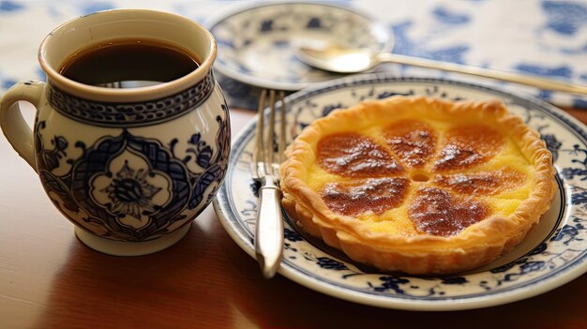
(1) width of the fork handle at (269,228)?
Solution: 13 mm
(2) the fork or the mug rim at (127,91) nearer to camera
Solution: the mug rim
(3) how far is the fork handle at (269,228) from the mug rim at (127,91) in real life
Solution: 92 mm
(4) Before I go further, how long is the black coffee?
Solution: 65 mm
